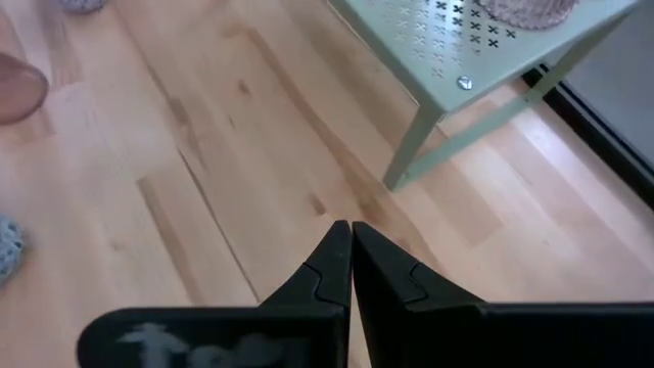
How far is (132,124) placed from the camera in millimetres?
312

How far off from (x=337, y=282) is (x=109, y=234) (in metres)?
0.274

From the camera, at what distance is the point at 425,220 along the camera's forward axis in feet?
0.977

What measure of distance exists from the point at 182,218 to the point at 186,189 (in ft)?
0.086

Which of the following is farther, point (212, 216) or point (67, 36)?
point (67, 36)

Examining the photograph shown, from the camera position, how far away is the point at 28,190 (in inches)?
11.03

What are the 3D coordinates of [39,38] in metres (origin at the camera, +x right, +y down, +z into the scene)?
(-0.298, -0.151, 0.342)

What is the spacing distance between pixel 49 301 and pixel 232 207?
151mm

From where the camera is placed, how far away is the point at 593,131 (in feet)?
1.097

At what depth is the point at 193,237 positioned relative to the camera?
0.276 meters

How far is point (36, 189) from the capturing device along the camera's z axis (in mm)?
281

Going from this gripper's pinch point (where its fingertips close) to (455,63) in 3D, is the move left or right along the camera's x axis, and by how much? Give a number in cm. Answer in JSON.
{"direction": "right", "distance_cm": 6.5}

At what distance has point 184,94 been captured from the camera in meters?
0.329

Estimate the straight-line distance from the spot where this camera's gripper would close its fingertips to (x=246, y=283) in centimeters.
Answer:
18.3

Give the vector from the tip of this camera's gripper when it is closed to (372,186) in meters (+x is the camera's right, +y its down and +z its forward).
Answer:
(0.032, -0.016, 0.197)

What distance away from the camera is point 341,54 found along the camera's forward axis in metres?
0.364

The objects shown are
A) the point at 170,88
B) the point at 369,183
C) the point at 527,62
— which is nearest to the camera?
the point at 527,62

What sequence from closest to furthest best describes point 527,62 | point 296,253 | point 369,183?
1. point 527,62
2. point 296,253
3. point 369,183

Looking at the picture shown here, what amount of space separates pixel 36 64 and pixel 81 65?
42 millimetres

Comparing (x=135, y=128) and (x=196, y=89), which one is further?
(x=196, y=89)

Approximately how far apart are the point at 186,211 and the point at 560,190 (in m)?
0.349

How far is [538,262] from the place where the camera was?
0.291 m

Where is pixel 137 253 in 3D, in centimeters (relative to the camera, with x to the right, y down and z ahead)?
(-15.3, 5.6, 26.8)

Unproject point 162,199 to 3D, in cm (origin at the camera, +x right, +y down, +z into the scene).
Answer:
(-14.1, 1.4, 28.6)

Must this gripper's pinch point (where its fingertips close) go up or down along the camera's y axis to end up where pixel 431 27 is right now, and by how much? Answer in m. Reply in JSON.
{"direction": "up", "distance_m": 0.114}

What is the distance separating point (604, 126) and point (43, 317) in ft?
1.720

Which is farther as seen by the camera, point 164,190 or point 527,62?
point 164,190
